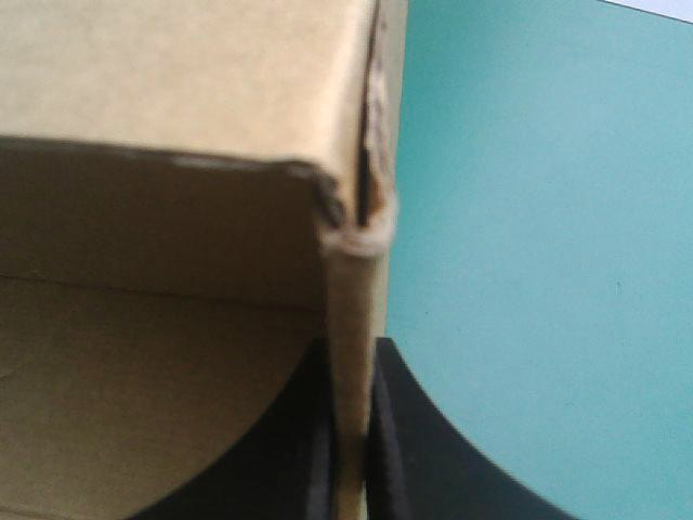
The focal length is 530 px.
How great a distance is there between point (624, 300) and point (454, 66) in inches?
6.81

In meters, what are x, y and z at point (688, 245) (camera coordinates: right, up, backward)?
(0.167, -0.005, -0.263)

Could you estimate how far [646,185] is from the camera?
0.929 ft

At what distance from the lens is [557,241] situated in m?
0.268

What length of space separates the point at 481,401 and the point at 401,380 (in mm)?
145

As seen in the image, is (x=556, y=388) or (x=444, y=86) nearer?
(x=556, y=388)

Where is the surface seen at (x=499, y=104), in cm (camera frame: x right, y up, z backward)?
(9.2, 7.7, -31.9)

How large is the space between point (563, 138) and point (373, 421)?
258mm

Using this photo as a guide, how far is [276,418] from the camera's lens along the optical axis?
0.277 ft

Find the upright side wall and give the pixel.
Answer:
(350, 293)

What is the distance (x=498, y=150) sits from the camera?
0.986 feet

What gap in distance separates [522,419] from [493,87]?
196 mm

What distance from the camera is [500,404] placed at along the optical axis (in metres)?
0.227

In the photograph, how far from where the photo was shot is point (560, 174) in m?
0.290

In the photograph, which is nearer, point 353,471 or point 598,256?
point 353,471

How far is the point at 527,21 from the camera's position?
357 millimetres

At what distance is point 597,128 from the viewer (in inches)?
12.05

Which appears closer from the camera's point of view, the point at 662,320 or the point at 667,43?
the point at 662,320
